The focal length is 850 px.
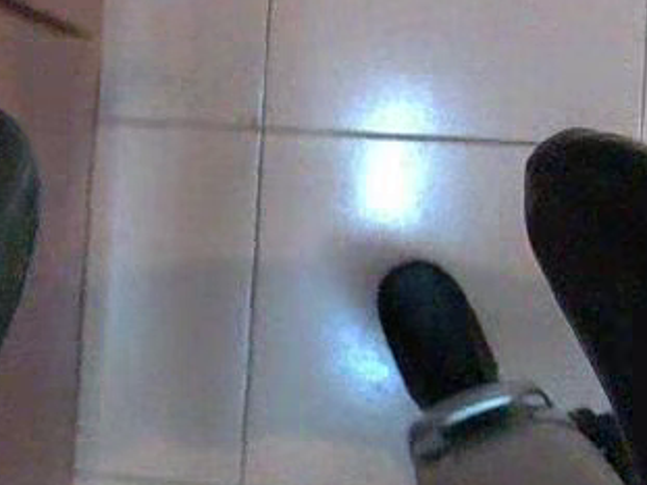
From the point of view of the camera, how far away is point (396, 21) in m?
0.65

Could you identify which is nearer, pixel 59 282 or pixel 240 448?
pixel 59 282

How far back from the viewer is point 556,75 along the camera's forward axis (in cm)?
64.8

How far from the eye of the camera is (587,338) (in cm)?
9.6

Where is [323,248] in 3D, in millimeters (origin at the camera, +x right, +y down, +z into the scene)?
(-1, 4, 669)

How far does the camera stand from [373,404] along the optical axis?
26.83 inches

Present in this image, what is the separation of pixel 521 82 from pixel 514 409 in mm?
333

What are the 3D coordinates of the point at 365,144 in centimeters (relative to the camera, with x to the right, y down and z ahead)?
(3.2, -7.7, 65.8)

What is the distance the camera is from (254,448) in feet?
2.26

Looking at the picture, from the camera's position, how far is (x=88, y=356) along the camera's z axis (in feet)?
2.25

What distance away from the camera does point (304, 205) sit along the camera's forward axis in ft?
2.18

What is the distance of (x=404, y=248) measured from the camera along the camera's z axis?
66.5 cm

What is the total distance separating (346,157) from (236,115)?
9.3 cm

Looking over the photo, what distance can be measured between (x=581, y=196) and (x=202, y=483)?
64.7 centimetres

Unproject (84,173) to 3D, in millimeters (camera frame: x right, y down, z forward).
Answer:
(-185, -53, 635)

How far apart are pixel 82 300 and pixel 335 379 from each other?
0.694 ft

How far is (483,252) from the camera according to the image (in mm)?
662

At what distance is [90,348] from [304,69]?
285 millimetres

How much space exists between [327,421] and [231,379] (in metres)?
0.08
